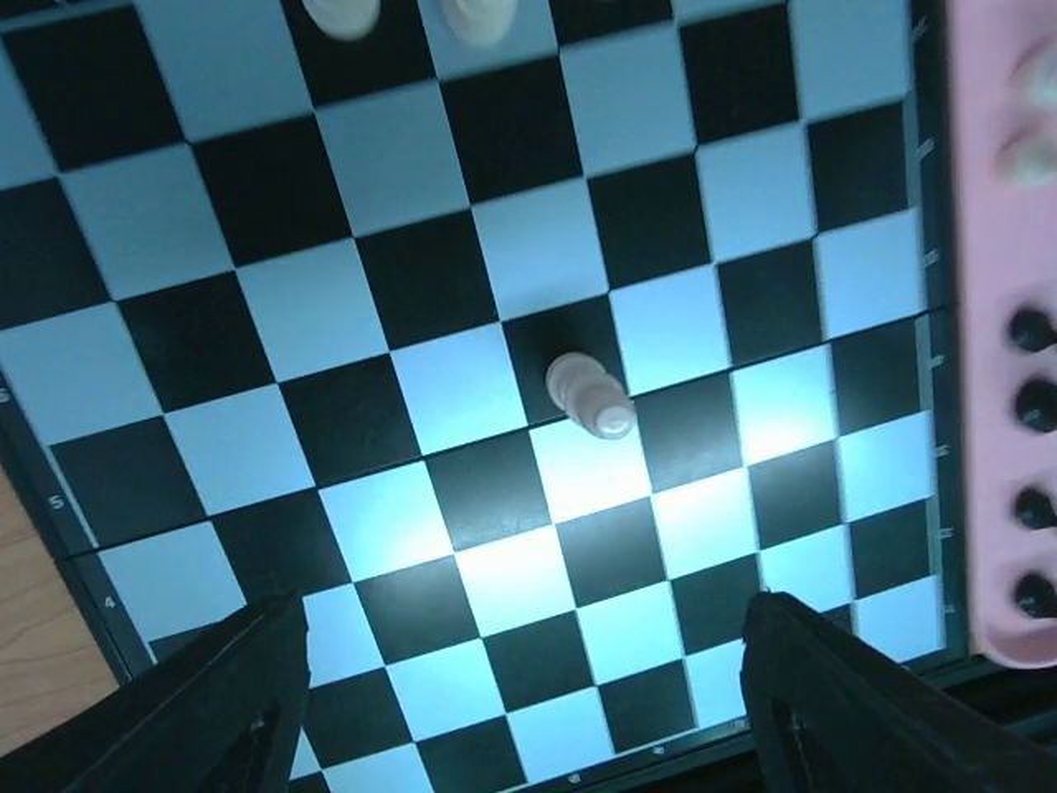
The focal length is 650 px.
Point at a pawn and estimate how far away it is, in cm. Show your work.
Position in the image: (592, 397)
Opposite edges: (571, 417), (612, 376)
Apparent size = √((612 − 571)² + (417 − 376)²) = 58 px
True size ≈ 1.4 cm
Distance = focal length × true size ÷ apparent size = 650 × 1.4 ÷ 58 = 15.7 cm
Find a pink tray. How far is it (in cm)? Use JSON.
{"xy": [1008, 223], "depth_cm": 20.7}
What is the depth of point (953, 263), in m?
0.20
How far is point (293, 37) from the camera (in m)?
0.15
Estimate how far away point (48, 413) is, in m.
0.17
